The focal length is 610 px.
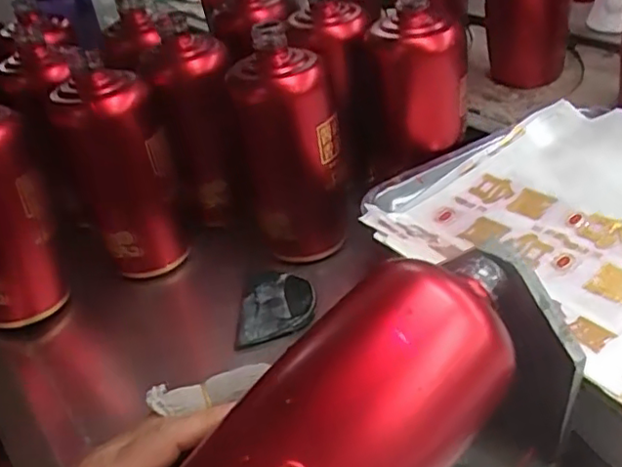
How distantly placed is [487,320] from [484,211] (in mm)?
197

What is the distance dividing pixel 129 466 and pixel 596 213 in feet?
1.154

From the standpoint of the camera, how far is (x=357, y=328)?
10.61 inches

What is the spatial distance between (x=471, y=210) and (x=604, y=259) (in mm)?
99

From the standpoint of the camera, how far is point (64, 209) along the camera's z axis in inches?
22.28

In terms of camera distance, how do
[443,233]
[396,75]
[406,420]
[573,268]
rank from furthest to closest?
[396,75] > [443,233] > [573,268] > [406,420]

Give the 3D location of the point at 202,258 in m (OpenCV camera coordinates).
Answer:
(-0.100, 0.023, 0.562)

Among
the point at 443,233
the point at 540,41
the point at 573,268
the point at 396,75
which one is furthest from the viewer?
the point at 540,41

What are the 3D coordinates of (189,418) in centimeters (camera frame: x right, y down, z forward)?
(-5.7, 8.7, 28.8)

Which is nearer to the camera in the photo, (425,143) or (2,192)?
(2,192)

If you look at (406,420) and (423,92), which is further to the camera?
(423,92)

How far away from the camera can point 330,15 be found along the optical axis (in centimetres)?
53.1

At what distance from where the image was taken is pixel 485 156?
50.8 centimetres

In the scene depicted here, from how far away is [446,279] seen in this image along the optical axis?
28.1 cm

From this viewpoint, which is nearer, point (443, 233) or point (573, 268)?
point (573, 268)

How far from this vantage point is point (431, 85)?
0.495 m

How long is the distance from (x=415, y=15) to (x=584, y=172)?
0.181 metres

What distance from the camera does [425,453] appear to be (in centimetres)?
25.7

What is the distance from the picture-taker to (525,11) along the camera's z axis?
64.7 centimetres

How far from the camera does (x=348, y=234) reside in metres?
0.513

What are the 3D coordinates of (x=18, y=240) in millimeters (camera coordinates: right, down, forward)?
(-221, 6, 461)

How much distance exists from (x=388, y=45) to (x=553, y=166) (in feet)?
0.539
